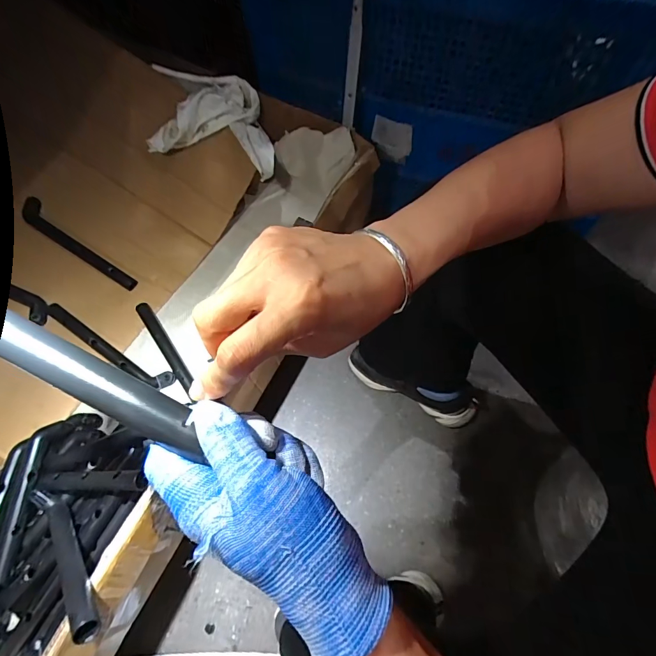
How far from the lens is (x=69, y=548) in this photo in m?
0.44

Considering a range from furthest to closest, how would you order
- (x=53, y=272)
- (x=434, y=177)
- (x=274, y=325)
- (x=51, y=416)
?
(x=434, y=177), (x=53, y=272), (x=51, y=416), (x=274, y=325)

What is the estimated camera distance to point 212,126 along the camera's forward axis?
707mm

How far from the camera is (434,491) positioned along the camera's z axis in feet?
2.26

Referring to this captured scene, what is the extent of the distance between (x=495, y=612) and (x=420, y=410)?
1.104 ft

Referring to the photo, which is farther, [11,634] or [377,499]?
[377,499]

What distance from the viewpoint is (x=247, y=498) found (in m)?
0.16

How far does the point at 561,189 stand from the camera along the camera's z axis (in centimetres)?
28.9

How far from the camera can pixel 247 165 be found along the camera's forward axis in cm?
72.7

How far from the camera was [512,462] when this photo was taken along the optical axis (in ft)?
2.25

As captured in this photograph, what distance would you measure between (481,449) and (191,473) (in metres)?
0.66

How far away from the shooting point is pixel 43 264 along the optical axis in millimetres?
683

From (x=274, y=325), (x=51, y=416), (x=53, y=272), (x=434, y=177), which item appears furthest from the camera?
(x=434, y=177)

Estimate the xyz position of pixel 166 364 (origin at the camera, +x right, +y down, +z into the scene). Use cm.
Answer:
(-27.5, 6.2, 63.9)

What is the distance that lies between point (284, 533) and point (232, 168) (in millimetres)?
729

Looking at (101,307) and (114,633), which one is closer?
(114,633)

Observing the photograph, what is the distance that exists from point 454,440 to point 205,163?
2.414 ft

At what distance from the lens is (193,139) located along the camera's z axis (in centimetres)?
72.6

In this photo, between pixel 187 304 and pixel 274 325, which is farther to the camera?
pixel 187 304

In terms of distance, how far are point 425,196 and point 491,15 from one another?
0.57 m

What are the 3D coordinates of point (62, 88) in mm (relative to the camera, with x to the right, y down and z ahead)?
(-498, -450, 703)

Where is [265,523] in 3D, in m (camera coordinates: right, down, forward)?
(-0.026, 0.082, 0.157)

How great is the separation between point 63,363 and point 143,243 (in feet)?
2.06
